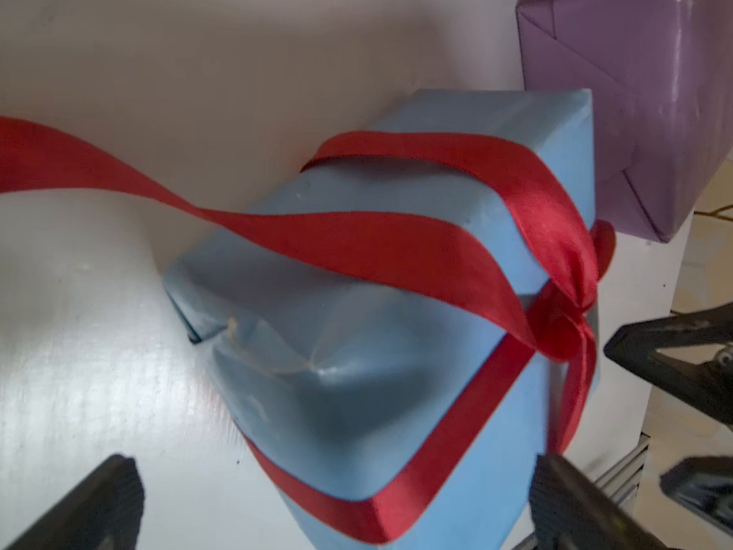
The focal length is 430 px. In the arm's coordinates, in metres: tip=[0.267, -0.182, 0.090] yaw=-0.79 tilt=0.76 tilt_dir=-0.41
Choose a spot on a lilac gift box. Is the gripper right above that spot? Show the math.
Lilac gift box: at (653, 85)
Spot straight below the gripper: (311, 454)
Gap right in the image ≈ 0.199 m
Gap up in the image ≈ 0.091 m
Image right, in the arm's axes = (cos(yaw), sin(yaw)) = (cos(-0.79), sin(-0.79)) = (0.704, -0.710)
Image up, in the arm's axes = (-sin(yaw), cos(yaw)) = (0.710, 0.704)
Move = gap right × image right + gap up × image up = 0.199 × (0.704, -0.710) + 0.091 × (0.710, 0.704) = (0.205, -0.077) m
Target = tip + move = (0.267, -0.182) + (0.205, -0.077) = (0.472, -0.259) m
Length of the move = √(0.205² + (-0.077)²) = 0.219 m
Lined up (within 0.02 m)? 0.219 ≥ 0.02, so no
